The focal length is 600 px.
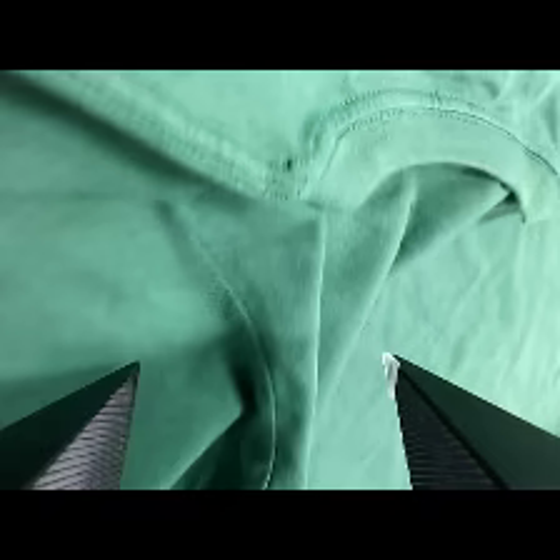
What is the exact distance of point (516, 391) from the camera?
0.387 m

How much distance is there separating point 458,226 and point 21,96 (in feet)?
0.619

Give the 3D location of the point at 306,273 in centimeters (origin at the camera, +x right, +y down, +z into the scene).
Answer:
(1.5, -0.5, 20.5)

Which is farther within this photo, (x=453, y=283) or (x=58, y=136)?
(x=453, y=283)

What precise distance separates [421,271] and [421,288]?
0.034 feet

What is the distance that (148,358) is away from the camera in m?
0.186

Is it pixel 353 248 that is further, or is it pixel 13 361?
pixel 353 248

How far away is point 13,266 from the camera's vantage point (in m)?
0.151

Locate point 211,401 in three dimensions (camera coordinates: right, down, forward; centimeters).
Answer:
(-1.7, 3.7, 20.1)

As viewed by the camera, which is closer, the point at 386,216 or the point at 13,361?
the point at 13,361

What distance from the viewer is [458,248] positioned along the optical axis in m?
0.278

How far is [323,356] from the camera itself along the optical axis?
23.7 centimetres

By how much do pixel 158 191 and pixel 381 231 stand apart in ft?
0.321

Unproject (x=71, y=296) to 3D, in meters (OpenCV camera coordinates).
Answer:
(-0.052, 0.002, 0.164)

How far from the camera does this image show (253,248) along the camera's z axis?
7.64 inches

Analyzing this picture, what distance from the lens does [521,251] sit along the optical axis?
1.040ft

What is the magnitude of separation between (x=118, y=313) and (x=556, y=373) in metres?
0.352

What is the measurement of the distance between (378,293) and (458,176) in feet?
0.201

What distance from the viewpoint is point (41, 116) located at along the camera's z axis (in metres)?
0.141

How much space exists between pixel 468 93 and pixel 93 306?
16.8 centimetres

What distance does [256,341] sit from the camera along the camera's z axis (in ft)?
0.677
